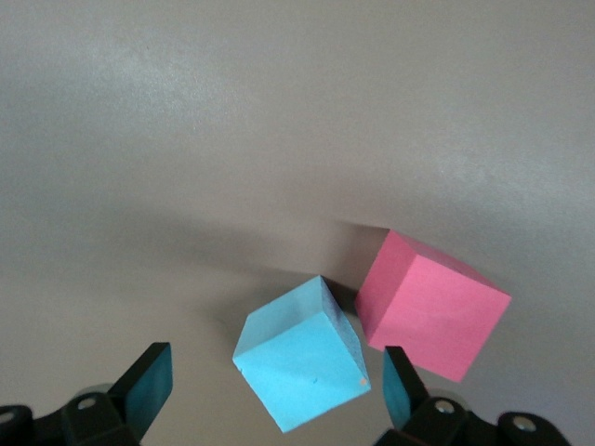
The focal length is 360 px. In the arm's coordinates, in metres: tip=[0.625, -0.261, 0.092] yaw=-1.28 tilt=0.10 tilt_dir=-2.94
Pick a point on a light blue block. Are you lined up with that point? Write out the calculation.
Light blue block: at (299, 353)
Spot straight below the gripper: (284, 307)
Offset right in the image ≈ 0.009 m
Offset up in the image ≈ -0.018 m
Image right, in the arm's axes = (cos(yaw), sin(yaw)) = (cos(-1.28), sin(-1.28)) = (0.287, -0.958)
Image up, in the arm's axes = (-sin(yaw), cos(yaw)) = (0.958, 0.287)
Move = offset right · image right + offset up · image up = 0.009 · (0.287, -0.958) + (-0.018) · (0.958, 0.287) = (-0.015, -0.014) m
Goal = tip + move = (0.625, -0.261) + (-0.015, -0.014) = (0.610, -0.275) m
Distance to move = √((-0.015)² + (-0.014)²) = 0.021 m
Lined up (within 0.02 m)? 0.021 ≥ 0.02, so no
